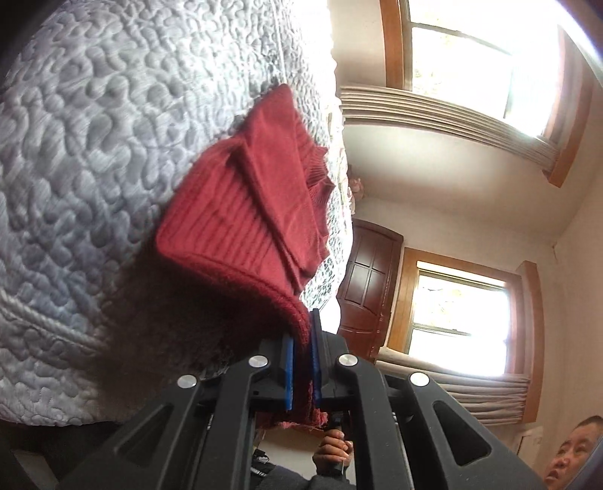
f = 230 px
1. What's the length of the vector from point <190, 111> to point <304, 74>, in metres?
~0.314 metres
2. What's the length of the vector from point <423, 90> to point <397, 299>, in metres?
~1.736 metres
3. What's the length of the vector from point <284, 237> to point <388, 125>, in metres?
~1.617 metres
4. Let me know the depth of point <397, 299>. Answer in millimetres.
~1728 millimetres
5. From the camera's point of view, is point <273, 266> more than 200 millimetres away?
Yep
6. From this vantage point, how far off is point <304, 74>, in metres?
~0.360 metres
